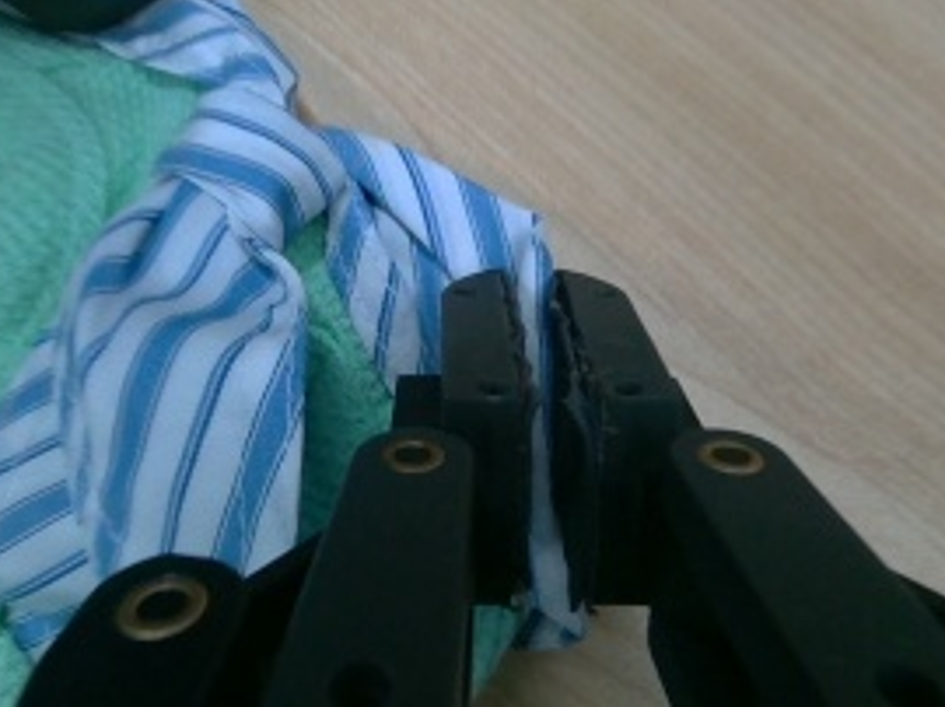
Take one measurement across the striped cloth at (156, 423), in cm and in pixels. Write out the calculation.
True span ≈ 8.3 cm
Edge pixels: (9, 620), (373, 136)
Apparent span = √((373 − 9)² + (620 − 136)²) = 606 px
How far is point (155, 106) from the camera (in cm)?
12.0
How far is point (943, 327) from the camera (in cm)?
11.7
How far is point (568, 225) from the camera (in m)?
0.12
